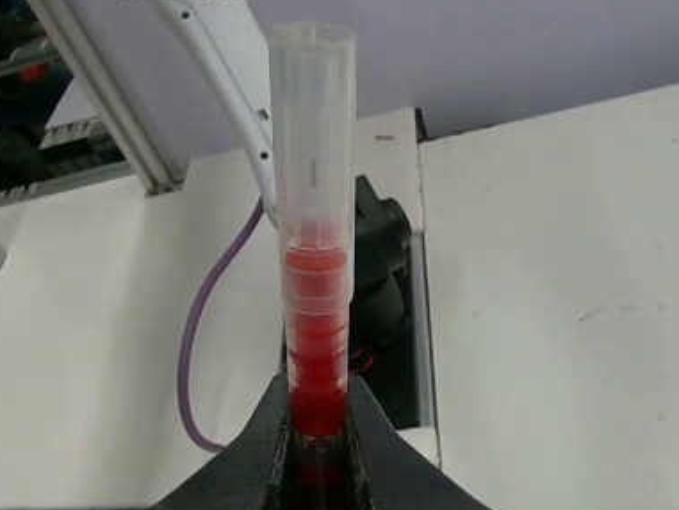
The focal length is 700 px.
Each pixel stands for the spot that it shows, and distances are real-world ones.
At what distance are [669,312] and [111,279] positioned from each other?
526mm

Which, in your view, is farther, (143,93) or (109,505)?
(143,93)

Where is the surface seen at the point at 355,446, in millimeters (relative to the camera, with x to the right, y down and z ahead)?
(2, 29, 104)

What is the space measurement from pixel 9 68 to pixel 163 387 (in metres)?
1.016

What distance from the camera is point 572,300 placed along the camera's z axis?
0.544m

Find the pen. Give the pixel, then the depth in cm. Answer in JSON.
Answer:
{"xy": [312, 298], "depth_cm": 10.7}

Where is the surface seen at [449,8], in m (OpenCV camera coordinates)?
(0.106, -0.237, 0.687)

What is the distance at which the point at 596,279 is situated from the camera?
1.810 feet

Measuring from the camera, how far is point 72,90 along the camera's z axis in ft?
3.966

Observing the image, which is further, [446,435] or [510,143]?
[510,143]

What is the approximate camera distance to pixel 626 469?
0.440 meters

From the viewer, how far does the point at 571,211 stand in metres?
0.610

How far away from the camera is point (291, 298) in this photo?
4.27 inches

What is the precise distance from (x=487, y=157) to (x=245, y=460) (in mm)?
630

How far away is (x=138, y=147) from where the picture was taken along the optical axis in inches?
30.95

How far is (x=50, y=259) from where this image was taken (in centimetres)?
79.0

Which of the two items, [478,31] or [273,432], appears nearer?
[273,432]

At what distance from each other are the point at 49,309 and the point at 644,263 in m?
0.573
